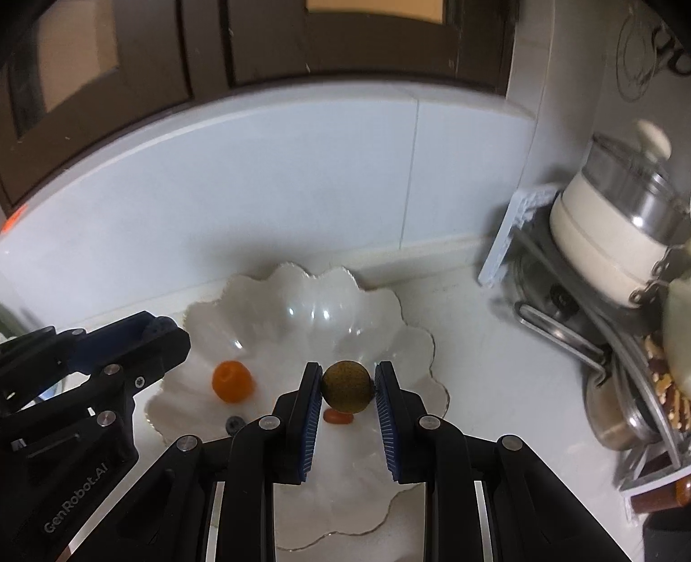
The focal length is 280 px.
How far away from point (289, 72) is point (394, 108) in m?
0.12

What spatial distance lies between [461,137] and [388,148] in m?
0.09

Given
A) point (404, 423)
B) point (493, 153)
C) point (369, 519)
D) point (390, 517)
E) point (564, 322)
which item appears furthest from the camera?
point (564, 322)

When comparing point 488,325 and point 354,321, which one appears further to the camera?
point 488,325

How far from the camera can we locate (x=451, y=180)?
1.002ft

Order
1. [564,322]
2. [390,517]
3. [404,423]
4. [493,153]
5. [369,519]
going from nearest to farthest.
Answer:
1. [404,423]
2. [369,519]
3. [390,517]
4. [493,153]
5. [564,322]

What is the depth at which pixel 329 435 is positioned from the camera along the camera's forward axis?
246 millimetres

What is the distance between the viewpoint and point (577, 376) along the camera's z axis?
0.28 m

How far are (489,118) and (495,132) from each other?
2.5 cm

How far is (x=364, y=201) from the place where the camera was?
0.30m

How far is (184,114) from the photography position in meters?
0.21

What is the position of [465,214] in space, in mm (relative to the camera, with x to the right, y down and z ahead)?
(166, -94, 354)

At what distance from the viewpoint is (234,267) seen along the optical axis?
0.31 metres

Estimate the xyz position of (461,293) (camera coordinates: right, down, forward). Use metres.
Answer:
(0.168, 0.017, 0.380)

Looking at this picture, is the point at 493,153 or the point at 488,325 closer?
the point at 493,153

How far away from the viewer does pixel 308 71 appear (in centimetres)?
23.2

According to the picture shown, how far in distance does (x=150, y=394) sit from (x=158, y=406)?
0.316 ft

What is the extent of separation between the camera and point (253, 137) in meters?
0.21

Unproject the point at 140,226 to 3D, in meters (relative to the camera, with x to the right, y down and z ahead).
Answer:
(-0.215, -0.060, 0.230)

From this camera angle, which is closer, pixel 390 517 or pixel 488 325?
pixel 390 517

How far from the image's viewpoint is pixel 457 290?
38.6 cm

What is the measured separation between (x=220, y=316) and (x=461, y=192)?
1.091 feet

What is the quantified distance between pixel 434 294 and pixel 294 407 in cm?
32.8
